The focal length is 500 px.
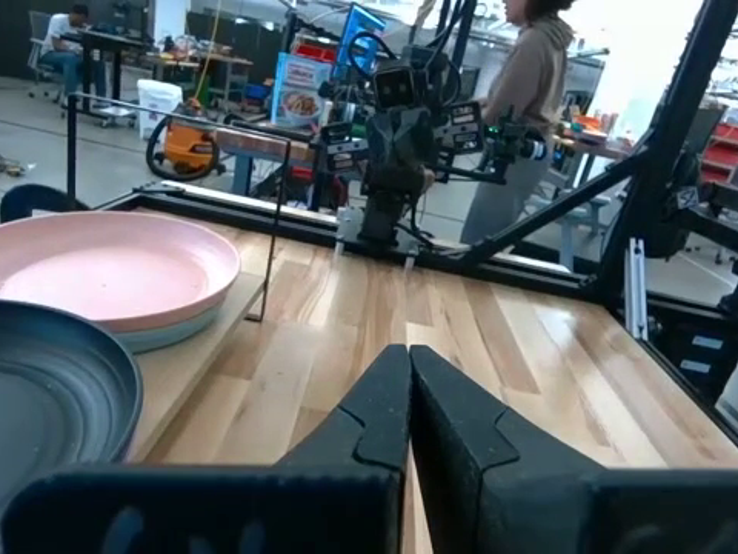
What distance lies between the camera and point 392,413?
2.84 inches

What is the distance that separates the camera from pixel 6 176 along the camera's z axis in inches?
130.23

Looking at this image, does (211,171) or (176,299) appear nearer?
(176,299)

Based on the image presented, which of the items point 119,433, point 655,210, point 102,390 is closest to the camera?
point 119,433

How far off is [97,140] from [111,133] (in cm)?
51.8

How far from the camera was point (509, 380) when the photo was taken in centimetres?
49.8

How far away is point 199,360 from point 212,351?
0.02 meters

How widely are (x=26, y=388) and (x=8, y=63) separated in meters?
6.16

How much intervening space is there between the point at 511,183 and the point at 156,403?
66.64 inches

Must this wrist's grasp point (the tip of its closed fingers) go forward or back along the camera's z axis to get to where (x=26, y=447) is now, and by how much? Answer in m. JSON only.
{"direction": "forward", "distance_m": 0.122}

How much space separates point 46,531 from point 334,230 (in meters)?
0.77

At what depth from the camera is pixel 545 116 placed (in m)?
1.68

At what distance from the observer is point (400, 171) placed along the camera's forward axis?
0.72 m

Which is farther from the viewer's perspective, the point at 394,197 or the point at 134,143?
the point at 134,143

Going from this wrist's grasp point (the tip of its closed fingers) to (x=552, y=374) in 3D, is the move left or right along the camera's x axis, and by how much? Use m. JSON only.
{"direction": "right", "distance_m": 0.186}

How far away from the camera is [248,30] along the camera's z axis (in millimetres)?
4431

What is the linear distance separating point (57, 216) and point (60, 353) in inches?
8.00

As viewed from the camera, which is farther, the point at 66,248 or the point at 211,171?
the point at 211,171

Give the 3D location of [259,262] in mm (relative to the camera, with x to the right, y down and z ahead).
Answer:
(-142, -19, 645)

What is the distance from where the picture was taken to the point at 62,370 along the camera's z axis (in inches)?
10.56

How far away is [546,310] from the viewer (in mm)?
708

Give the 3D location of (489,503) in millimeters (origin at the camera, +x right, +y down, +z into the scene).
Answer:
(14, 27, 58)

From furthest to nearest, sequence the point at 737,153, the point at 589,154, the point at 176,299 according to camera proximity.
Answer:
the point at 737,153 > the point at 589,154 > the point at 176,299

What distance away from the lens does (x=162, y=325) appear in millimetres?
331

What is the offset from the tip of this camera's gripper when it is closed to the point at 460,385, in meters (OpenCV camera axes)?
(0.005, -0.002, -0.027)

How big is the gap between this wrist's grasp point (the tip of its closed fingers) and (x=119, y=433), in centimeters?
17.2

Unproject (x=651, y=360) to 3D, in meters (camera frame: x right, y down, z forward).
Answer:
(0.353, 0.105, 0.619)
